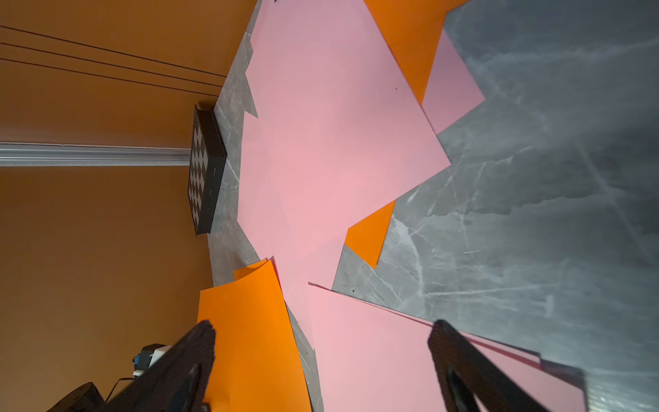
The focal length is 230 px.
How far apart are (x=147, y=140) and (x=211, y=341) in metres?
0.79

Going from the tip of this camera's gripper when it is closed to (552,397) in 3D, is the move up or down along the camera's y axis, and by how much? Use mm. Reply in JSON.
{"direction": "down", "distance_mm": 40}

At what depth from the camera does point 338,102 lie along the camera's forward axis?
22.0 centimetres

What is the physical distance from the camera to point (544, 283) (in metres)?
0.11

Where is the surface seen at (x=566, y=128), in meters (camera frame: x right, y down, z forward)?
(0.111, -0.030, 0.104)

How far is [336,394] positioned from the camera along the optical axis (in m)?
0.26

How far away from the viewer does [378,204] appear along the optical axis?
7.52 inches

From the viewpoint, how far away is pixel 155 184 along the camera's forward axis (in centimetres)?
74.8

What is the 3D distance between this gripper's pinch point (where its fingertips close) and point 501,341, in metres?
0.11

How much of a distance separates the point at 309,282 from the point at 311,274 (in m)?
0.01

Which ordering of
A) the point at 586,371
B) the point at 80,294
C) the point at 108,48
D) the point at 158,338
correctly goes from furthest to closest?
the point at 158,338
the point at 80,294
the point at 108,48
the point at 586,371

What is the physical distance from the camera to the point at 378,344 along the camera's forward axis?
202mm

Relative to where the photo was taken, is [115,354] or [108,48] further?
[115,354]

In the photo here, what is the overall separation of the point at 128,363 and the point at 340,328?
73.3cm

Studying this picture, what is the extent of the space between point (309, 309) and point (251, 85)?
0.33 m

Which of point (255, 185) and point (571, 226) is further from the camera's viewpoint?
point (255, 185)

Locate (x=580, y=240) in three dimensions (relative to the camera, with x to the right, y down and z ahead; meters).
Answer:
(0.116, 0.016, 0.103)

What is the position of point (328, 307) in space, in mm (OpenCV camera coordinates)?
(7, 109, 256)

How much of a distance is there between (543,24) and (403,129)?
80mm

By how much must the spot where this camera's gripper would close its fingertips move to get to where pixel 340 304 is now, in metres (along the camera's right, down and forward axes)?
(0.018, 0.049, 0.144)

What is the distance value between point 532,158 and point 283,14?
300 millimetres

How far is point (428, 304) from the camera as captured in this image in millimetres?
163

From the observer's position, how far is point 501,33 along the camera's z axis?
0.12 metres

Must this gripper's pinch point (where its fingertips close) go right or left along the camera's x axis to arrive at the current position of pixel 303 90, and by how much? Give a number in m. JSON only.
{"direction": "left", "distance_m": 0.023}

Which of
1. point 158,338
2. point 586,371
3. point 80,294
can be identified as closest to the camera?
point 586,371

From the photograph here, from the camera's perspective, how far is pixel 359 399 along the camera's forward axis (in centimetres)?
22.7

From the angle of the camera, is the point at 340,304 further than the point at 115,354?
No
